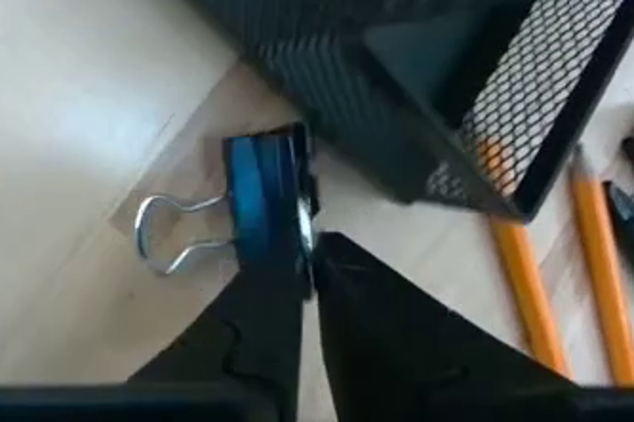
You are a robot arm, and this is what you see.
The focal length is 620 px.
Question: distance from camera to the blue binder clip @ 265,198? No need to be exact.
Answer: 5 inches

